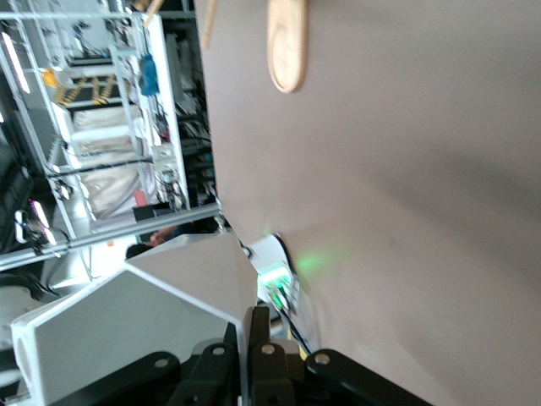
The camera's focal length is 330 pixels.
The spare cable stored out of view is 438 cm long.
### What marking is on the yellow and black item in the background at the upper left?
Diagonal stripes

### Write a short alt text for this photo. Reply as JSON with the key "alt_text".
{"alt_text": "Tilted view past black gripper fingers and a pale angular object toward a plain surface with a wooden piece, with a metal-framed workspace in the background."}

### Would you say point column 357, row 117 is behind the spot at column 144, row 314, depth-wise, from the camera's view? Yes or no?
yes

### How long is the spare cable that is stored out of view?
438 cm

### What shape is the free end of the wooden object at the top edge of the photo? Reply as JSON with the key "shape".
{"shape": "rounded"}

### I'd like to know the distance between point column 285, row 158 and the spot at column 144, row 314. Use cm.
66.4

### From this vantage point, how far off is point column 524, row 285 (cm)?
34.0

